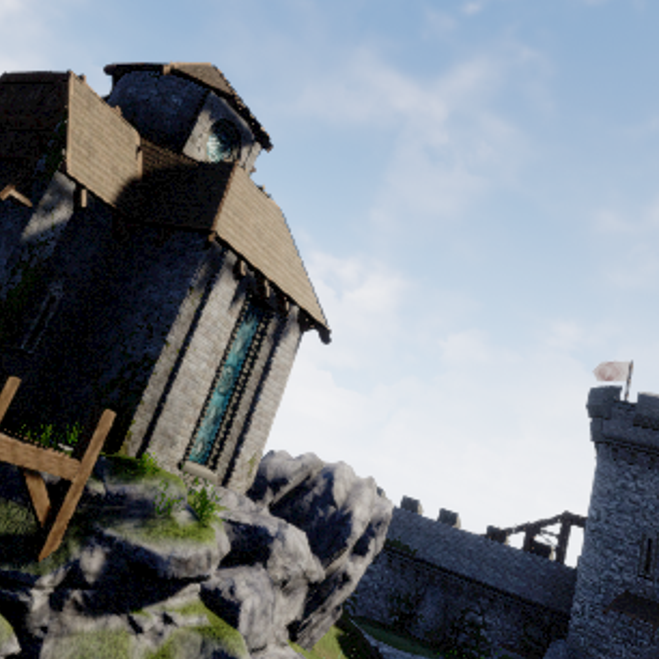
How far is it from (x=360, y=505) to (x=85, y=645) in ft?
35.7

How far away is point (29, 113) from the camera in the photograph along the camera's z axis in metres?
18.2

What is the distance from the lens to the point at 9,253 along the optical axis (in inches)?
631

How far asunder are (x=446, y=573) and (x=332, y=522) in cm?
2802

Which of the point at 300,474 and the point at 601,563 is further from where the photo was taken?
the point at 601,563

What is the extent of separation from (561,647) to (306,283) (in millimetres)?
28571

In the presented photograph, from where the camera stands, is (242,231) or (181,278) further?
(242,231)

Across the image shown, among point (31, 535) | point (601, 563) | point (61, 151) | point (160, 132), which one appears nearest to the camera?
point (31, 535)

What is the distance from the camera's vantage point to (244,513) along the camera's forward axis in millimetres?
18762

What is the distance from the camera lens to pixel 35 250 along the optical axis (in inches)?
651

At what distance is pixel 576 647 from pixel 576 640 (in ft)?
0.98

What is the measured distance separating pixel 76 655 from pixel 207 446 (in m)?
7.21

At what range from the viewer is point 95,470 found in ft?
48.7

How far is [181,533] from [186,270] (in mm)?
6379

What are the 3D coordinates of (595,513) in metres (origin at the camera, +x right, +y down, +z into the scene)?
(15.05, 10.03, 42.10)

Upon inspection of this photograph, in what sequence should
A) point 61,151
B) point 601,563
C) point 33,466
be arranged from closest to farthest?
1. point 33,466
2. point 61,151
3. point 601,563

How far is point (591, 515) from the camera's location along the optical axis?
138ft

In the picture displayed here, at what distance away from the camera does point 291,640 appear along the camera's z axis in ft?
70.8

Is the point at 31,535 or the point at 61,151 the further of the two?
the point at 61,151

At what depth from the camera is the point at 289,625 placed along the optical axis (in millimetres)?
20694

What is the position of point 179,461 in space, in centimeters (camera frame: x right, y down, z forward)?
(-389, 323, 1841)

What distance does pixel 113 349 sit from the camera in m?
17.7

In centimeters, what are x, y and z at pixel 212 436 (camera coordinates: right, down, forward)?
(-330, 277, 1976)
